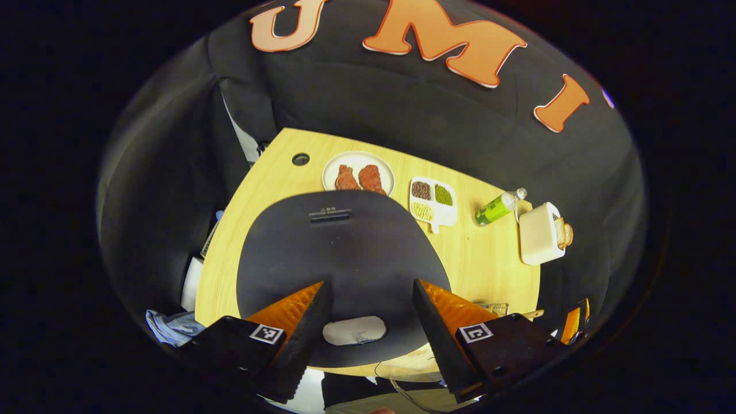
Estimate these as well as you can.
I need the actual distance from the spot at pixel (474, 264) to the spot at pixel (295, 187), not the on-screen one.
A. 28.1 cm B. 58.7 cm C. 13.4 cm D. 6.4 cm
B.
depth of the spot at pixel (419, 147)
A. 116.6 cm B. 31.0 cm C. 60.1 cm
C.
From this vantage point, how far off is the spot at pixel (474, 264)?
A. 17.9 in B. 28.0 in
A.
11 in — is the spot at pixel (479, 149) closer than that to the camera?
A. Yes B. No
B.
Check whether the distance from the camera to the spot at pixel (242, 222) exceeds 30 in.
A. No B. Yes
A.
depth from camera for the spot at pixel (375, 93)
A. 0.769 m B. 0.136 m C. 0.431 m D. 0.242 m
C.
